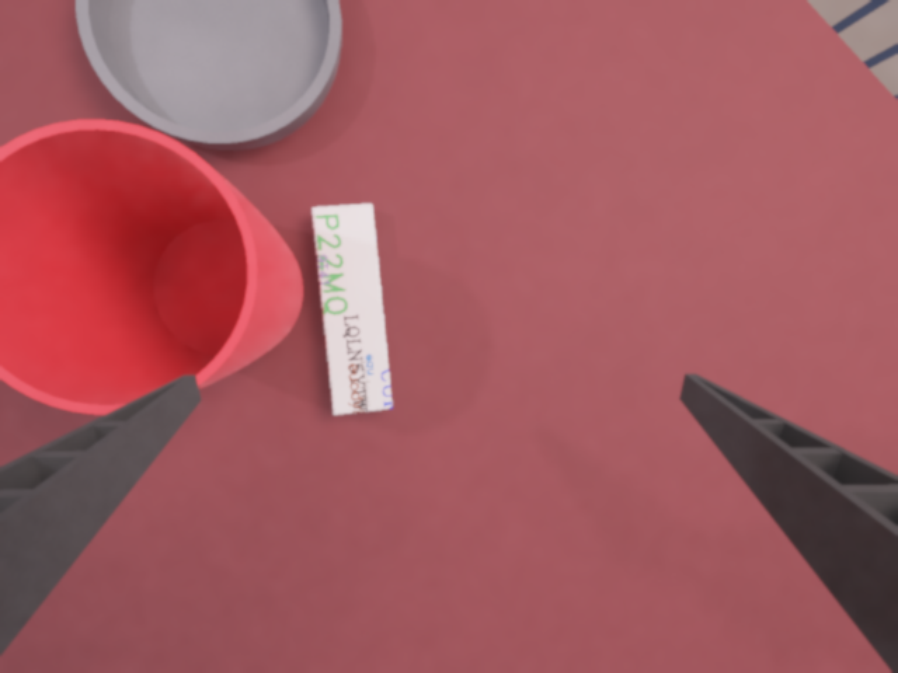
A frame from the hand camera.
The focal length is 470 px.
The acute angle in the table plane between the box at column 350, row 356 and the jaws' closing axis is 85 deg.
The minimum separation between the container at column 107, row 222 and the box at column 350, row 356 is 0.9 cm.
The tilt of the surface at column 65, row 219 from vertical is 2 deg.
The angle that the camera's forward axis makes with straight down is 7 deg.
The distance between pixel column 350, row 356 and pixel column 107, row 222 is 10.6 cm.
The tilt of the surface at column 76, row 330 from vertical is 3 deg.
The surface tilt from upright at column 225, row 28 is 90 deg.
